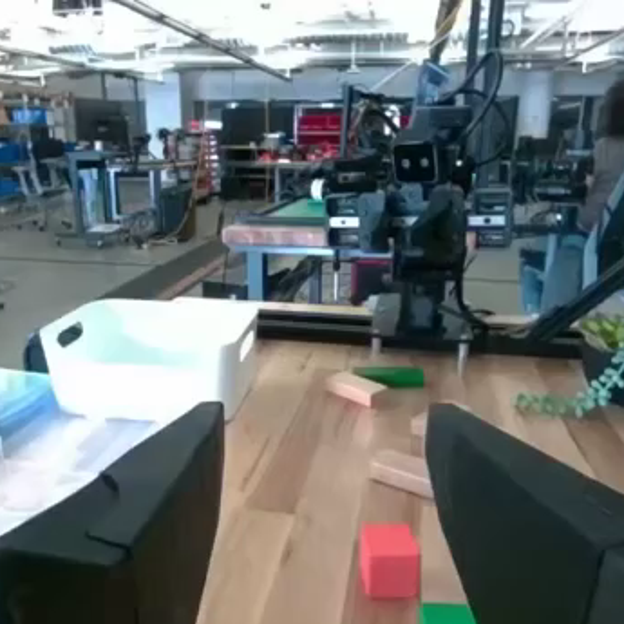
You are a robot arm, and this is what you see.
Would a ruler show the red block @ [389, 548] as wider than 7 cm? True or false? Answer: false
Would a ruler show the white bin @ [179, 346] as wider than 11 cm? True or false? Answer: true
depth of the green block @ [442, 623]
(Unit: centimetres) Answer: approx. 29.5 cm
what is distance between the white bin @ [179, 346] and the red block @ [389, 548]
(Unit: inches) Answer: approx. 16.2 in
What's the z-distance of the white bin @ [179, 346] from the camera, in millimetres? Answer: approx. 693 mm
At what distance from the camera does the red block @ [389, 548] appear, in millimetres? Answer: approx. 343 mm
